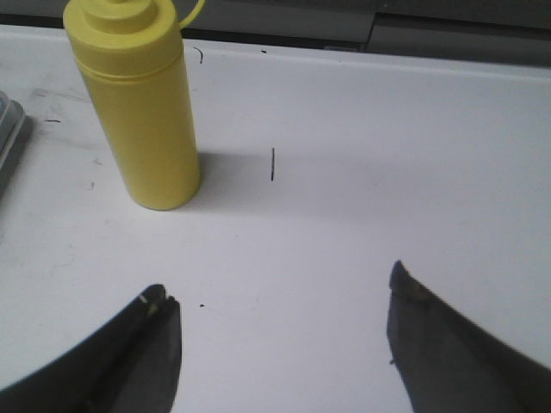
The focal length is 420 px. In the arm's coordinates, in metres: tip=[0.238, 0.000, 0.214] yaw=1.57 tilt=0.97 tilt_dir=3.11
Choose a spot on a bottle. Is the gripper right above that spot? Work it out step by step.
Bottle: at (125, 40)
Where the gripper would land: below the picture
Gap right in the picture ≈ -0.078 m
Gap up in the picture ≈ 0.154 m
Picture right, in the arm's axes = (cos(yaw), sin(yaw)) = (cos(1.57), sin(1.57)) = (0.001, 1.000)
Picture up, in the arm's axes = (-sin(yaw), cos(yaw)) = (-1.000, 0.001)
Move = gap right × picture right + gap up × picture up = -0.078 × (0.001, 1.000) + 0.154 × (-1.000, 0.001) = (-0.154, -0.078) m
Goal = tip + move = (0.238, 0.000) + (-0.154, -0.078) = (0.084, -0.078) m
Length of the move = √((-0.154)² + (-0.078)²) = 0.173 m
Lined up (within 0.02 m)? 0.173 ≥ 0.02, so no
